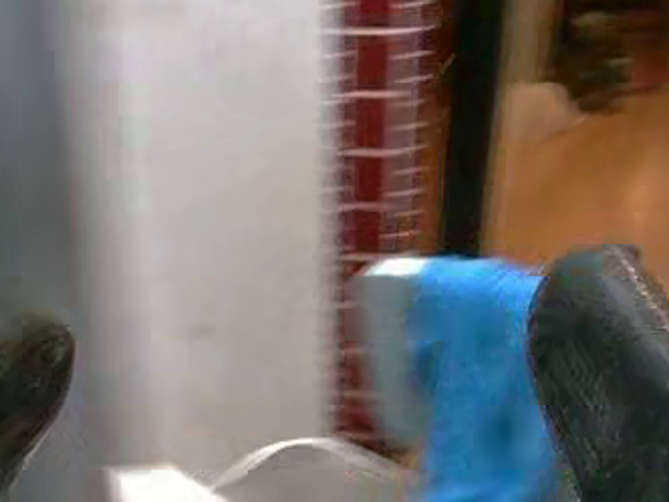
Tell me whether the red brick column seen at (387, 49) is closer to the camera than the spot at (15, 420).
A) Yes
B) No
B
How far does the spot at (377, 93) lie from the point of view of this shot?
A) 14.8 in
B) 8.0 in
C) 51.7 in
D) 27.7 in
D
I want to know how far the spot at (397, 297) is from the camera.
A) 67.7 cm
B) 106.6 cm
A
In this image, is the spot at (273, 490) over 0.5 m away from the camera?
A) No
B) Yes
B
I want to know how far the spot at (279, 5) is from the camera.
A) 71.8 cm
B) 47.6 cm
A
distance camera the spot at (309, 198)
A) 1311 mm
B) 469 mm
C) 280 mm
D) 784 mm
D
